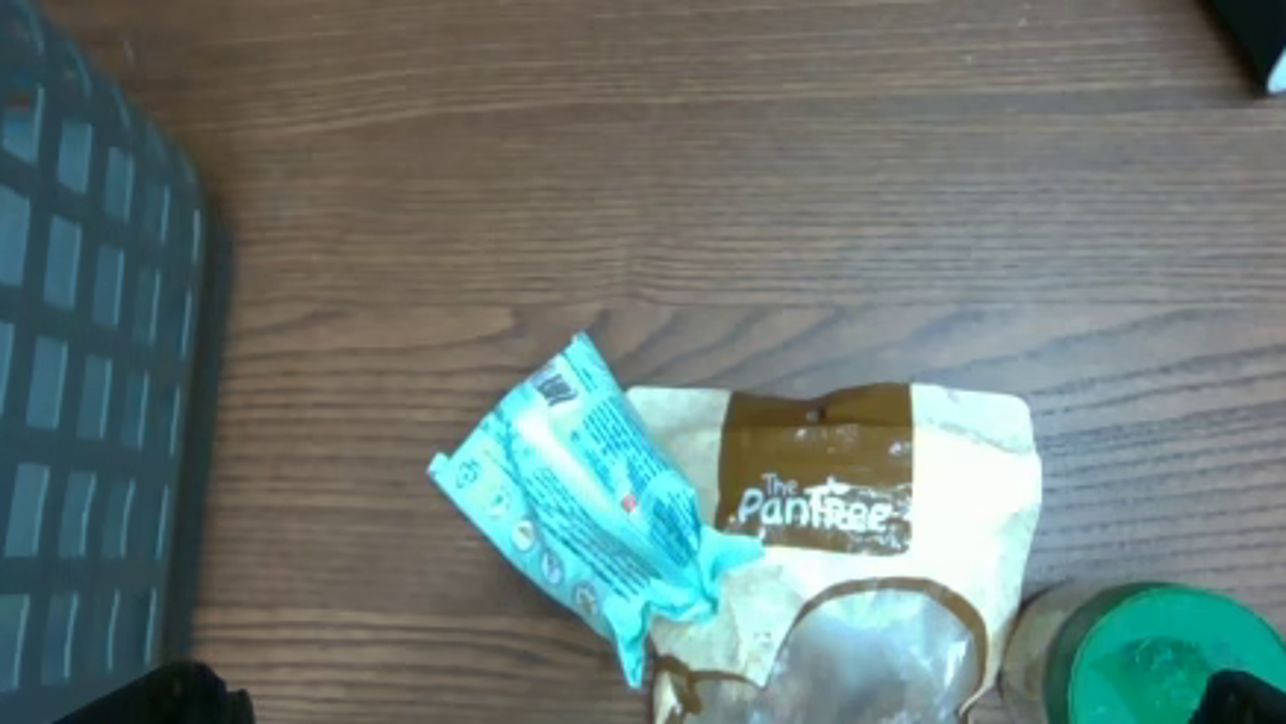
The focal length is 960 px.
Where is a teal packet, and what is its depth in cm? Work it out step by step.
Location: (560, 481)
Edge pixels: (531, 576), (663, 459)
Span in pixels = sqrt((663 - 531)^2 + (576 - 459)^2) = 176 px
True span ≈ 6.3 cm
Distance from the camera = focal length * true span / span in pixels = 960 * 6.3 / 176 = 34.4 cm
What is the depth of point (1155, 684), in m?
0.26
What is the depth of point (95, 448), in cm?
29.4
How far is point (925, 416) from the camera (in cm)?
34.3
